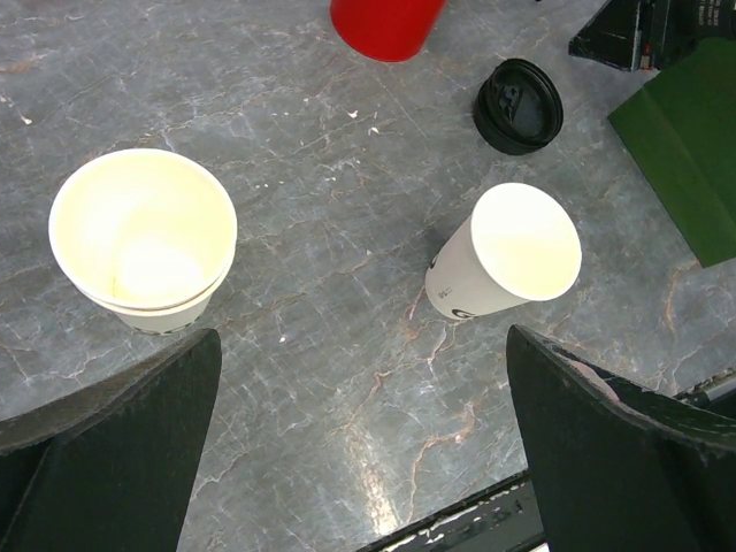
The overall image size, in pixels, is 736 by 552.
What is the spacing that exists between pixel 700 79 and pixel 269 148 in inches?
16.88

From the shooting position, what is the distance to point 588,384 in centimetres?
9.7

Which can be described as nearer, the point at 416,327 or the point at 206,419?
the point at 206,419

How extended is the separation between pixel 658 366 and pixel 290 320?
1.200ft

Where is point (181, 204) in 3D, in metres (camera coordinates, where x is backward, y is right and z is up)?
(-0.290, -0.109, 0.042)

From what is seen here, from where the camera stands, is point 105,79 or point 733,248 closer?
point 105,79

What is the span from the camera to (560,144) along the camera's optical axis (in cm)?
54.9

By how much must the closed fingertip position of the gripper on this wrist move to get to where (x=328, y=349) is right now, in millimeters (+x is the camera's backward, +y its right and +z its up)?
(-241, -29, -38)

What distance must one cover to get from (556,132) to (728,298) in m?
0.277

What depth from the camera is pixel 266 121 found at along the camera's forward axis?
441mm

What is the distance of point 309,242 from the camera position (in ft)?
1.362

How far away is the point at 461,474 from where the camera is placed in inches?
15.36

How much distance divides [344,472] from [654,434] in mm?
319

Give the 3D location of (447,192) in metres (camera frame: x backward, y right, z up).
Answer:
(-0.477, 0.076, 0.080)

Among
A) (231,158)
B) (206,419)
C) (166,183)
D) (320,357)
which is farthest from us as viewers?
(231,158)

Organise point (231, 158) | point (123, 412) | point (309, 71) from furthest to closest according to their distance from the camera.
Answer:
point (309, 71) > point (231, 158) > point (123, 412)

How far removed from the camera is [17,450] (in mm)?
65

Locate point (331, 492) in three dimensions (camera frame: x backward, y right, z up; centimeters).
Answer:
(-35.5, -2.6, -15.6)

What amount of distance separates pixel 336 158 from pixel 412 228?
0.307ft

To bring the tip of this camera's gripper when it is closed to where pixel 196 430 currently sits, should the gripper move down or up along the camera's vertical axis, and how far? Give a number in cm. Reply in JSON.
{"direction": "down", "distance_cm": 2.1}

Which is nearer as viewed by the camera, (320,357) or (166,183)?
(166,183)

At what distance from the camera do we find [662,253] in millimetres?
542

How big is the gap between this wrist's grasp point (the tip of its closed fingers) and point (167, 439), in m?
0.061

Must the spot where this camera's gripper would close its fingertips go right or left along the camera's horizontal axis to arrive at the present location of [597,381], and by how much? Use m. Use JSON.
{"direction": "right", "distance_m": 0.048}

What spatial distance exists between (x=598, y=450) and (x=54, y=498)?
8.9 cm

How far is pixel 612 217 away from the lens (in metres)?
0.536

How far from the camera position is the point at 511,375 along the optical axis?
144 millimetres
